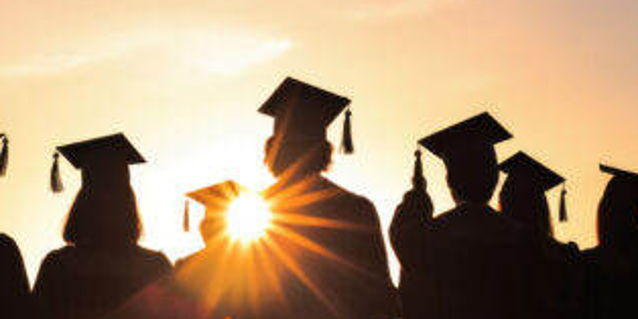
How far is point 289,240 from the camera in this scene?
473cm

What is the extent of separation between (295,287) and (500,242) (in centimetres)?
99

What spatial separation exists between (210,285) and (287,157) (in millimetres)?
693

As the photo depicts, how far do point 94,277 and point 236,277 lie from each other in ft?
2.25

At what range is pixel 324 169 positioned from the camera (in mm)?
4842

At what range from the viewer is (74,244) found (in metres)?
4.98

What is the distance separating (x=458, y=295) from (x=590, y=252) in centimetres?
138

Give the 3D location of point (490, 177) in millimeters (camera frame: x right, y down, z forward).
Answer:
(785, 86, 5033)

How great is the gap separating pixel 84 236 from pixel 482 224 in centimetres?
182

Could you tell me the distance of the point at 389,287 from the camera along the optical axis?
15.4 feet

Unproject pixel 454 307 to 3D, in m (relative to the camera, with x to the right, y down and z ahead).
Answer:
(0.61, 0.67, 4.95)

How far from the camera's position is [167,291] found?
16.7ft

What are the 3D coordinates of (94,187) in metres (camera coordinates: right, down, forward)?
(-1.07, 0.13, 5.11)

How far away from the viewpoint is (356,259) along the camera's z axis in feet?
15.5

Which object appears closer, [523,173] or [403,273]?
[403,273]

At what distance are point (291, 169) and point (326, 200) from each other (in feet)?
0.68

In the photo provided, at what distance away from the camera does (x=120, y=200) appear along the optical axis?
5107 mm

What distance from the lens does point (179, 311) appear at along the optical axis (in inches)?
199

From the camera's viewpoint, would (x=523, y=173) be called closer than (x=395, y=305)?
No

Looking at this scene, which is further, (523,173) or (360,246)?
(523,173)

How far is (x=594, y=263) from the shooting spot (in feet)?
19.7
